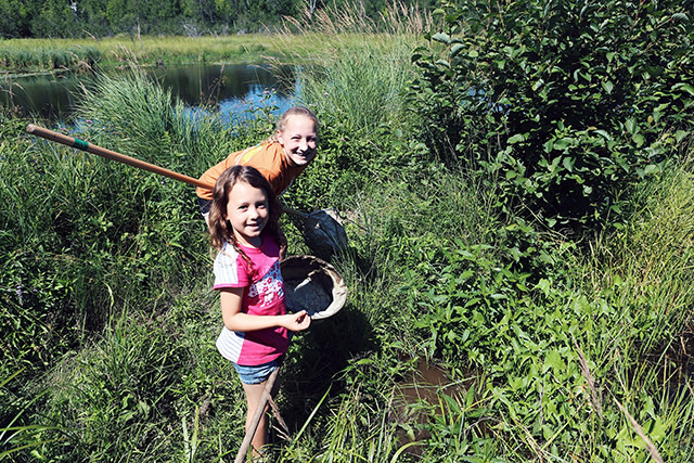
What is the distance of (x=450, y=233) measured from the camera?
3021 millimetres

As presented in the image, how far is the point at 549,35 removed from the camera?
265 centimetres

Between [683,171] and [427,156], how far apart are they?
1804 millimetres

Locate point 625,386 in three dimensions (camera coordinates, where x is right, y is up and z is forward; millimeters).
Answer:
(1090, -607, 1812)

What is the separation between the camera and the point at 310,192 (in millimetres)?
3916

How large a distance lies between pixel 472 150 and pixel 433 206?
1.56 feet

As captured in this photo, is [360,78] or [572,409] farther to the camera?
[360,78]

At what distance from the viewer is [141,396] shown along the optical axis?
230 cm

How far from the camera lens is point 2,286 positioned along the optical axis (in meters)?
2.56

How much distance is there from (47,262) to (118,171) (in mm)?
881

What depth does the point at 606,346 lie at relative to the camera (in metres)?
2.13

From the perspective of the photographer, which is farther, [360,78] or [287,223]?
[360,78]

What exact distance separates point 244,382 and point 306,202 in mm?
2071

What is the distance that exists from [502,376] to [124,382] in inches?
72.6

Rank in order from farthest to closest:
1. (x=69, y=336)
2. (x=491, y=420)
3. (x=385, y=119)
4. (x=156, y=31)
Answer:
(x=156, y=31), (x=385, y=119), (x=69, y=336), (x=491, y=420)

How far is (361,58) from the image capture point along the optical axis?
5.90m

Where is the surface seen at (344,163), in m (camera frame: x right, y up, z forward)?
(-0.03, 0.65, 4.38)

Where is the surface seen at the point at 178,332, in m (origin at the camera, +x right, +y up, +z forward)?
(-1.00, -0.60, 2.74)

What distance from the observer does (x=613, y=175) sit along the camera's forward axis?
2.55 metres

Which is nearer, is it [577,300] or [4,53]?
[577,300]

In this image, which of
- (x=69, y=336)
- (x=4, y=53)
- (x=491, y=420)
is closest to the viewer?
(x=491, y=420)

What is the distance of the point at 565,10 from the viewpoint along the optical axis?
251 centimetres

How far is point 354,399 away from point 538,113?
1936mm
